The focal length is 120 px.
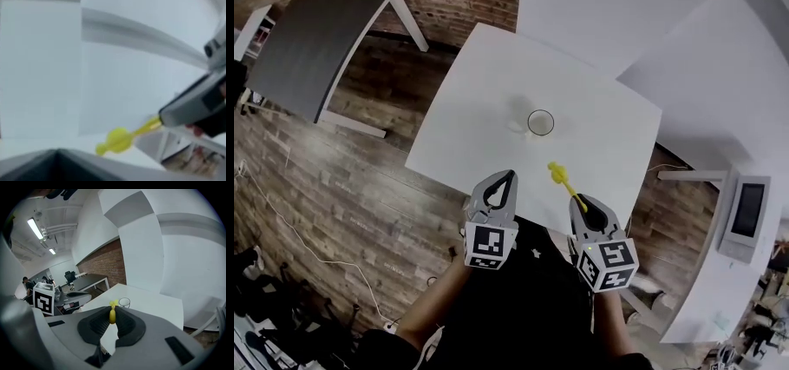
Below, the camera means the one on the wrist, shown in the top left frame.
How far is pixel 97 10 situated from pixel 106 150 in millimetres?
718

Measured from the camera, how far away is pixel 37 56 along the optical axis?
46.2cm

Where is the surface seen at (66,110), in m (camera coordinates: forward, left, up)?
(0.576, 0.224, -0.102)

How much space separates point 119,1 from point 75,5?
1.102ft

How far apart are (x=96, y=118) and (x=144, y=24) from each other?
2.467 ft

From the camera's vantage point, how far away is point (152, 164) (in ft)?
1.647

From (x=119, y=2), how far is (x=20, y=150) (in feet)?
3.248

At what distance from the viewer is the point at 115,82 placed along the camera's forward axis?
953mm

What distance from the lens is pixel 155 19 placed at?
0.950 meters

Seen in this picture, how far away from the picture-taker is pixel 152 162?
517 mm

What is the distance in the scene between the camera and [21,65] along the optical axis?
0.425 m

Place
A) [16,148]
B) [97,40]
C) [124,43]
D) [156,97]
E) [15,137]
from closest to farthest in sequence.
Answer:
[16,148]
[15,137]
[97,40]
[124,43]
[156,97]

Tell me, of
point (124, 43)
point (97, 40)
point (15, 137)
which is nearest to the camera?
point (15, 137)

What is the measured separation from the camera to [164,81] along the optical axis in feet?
4.347

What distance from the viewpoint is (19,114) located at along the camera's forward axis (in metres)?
0.441

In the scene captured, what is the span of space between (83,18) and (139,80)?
0.654 meters

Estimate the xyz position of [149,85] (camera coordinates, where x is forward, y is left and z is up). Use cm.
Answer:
(119.0, -32.6, 4.6)

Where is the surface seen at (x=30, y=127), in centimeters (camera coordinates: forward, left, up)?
(48.1, 37.2, -18.8)

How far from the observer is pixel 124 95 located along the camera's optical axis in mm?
1027

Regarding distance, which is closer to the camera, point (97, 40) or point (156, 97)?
point (97, 40)

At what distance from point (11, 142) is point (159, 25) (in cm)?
125.0

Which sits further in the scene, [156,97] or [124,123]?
[156,97]

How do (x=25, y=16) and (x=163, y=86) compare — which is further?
(x=163, y=86)
